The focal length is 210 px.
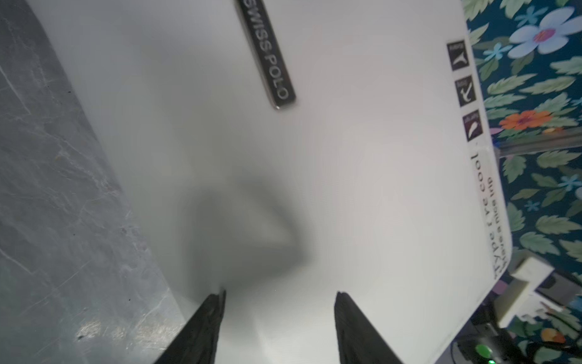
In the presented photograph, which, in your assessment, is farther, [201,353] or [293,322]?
[293,322]

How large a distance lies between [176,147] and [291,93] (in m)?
0.059

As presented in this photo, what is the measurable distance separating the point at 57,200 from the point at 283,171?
11.61 inches

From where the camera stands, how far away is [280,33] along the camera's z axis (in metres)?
0.103

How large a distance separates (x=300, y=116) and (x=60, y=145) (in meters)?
0.304

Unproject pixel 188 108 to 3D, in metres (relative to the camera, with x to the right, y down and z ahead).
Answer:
(-0.044, -0.029, 0.089)

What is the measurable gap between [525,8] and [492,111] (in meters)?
0.292

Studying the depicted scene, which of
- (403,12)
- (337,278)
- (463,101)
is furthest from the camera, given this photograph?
(463,101)

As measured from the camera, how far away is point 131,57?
0.277 feet

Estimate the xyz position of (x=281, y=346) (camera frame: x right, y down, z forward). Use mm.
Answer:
(-5, 78, 106)

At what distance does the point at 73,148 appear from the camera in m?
0.240

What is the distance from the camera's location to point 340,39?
11.9cm

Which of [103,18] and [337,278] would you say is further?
[337,278]

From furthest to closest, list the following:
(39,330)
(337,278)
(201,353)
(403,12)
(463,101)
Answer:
(39,330), (463,101), (403,12), (337,278), (201,353)

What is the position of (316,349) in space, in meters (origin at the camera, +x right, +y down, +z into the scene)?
(0.014, 0.085, 0.114)

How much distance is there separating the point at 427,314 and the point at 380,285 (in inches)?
2.17

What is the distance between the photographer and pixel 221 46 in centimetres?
9.3

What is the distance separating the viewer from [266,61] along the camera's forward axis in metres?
0.099

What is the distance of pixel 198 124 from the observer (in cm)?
9.0

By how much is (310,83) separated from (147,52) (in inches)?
2.87

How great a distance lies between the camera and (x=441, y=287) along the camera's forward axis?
158mm

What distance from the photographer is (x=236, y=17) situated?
0.096m

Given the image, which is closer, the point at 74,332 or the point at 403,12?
the point at 403,12
